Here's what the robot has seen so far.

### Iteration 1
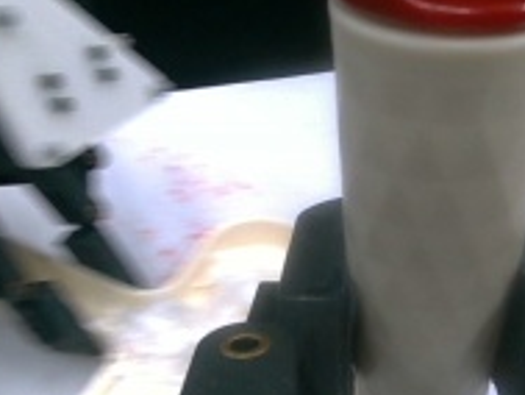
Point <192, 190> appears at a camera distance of 373 millimeters.

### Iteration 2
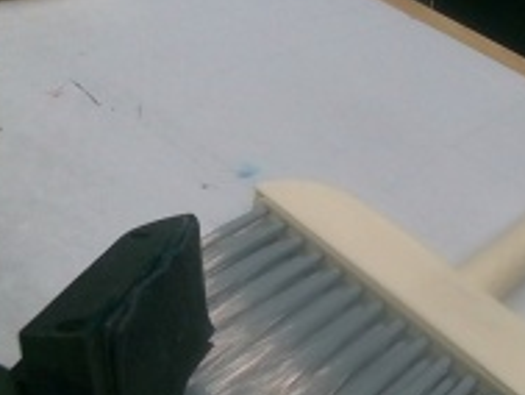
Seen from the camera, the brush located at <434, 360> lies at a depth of 183 millimeters.
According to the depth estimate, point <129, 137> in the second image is 278 millimeters from the camera.
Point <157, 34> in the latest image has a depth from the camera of 364 millimeters.
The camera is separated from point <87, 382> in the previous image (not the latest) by 265 millimeters.
